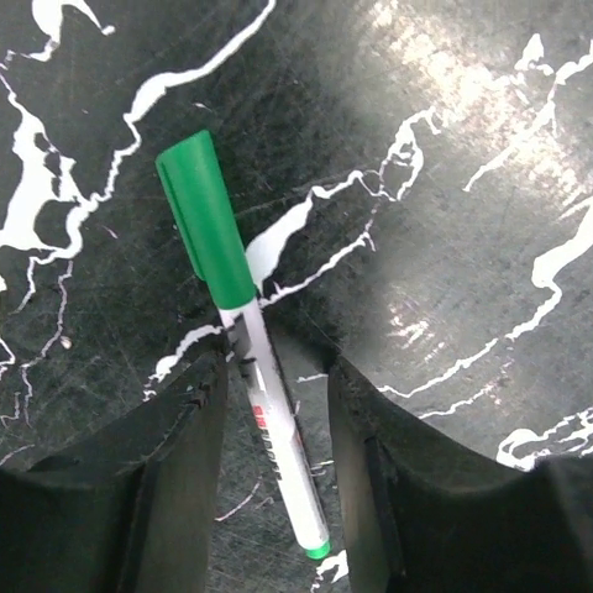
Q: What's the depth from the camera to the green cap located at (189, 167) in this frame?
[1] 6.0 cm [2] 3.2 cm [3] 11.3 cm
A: [3]
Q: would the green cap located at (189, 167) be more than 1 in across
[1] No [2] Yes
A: [1]
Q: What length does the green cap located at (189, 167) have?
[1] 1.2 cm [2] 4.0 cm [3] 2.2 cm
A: [2]
